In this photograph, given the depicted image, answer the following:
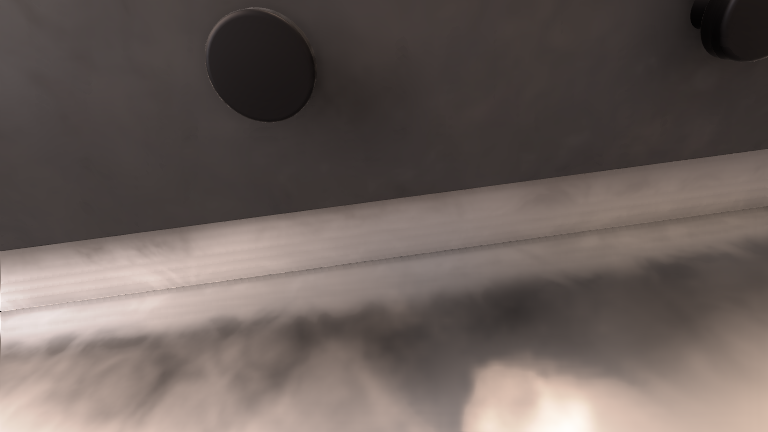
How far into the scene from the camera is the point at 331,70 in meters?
0.28

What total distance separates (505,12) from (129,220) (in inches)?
14.88

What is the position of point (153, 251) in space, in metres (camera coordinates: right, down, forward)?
(-0.239, 0.037, 0.360)

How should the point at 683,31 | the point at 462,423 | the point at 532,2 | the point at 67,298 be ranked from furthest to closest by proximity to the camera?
the point at 67,298 > the point at 683,31 > the point at 532,2 > the point at 462,423

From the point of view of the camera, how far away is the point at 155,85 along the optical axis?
0.27m

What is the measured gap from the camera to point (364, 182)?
333 mm

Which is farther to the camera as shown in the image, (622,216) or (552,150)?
(622,216)

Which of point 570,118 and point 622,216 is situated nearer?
point 570,118

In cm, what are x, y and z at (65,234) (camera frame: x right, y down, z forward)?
(-30.6, 1.8, 33.4)

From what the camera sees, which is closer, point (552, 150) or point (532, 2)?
point (532, 2)

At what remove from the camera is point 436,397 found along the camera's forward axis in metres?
0.26

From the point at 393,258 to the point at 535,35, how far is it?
25.1cm

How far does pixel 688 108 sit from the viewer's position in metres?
0.32

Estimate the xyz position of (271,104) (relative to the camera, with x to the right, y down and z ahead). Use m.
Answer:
(-0.077, -0.076, 0.238)

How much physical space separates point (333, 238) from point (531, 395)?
0.23 m

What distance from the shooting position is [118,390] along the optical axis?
0.29 meters

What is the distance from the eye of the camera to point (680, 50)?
29.3cm

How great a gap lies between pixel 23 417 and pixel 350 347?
265 mm

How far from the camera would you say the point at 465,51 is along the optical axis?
0.912ft

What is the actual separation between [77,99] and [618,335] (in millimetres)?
472

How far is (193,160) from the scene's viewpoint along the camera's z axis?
12.04 inches

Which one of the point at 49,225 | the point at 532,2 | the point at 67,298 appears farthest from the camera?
the point at 67,298

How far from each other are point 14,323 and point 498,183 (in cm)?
52.7
